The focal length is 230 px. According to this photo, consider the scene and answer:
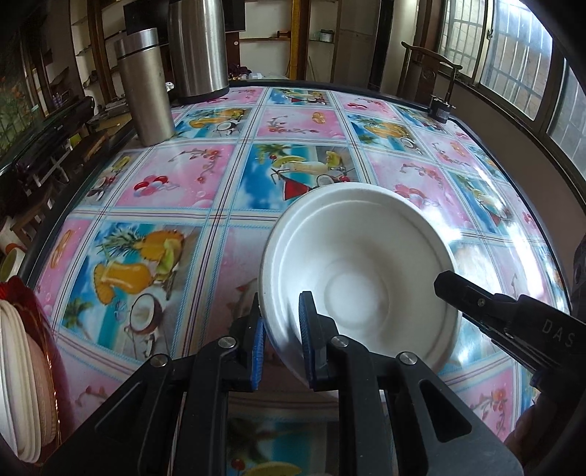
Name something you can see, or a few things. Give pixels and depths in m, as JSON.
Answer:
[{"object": "white foam bowl", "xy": [361, 271], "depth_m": 0.153}, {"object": "fruit-print tablecloth", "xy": [205, 183], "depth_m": 0.224}]

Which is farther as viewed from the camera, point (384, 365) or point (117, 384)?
point (117, 384)

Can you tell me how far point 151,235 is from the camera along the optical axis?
0.182 meters

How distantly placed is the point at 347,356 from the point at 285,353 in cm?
3.2

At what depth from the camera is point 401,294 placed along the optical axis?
14.0 cm

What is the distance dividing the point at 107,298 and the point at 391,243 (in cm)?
22.9

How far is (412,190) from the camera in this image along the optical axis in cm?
22.6

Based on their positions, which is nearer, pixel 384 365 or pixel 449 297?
pixel 384 365

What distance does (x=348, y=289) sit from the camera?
14.8cm

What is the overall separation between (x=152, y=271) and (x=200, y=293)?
0.160 ft

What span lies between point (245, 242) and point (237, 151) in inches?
5.66

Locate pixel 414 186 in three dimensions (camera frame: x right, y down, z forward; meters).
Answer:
(0.159, -0.063, 0.231)

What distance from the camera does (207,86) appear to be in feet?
1.243

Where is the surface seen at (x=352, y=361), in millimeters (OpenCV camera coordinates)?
(23, 40, 64)

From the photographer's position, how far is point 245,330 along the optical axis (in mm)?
86

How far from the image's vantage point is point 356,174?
0.235 m

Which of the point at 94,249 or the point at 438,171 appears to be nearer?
the point at 94,249

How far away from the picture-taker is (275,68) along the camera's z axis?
1.776 meters
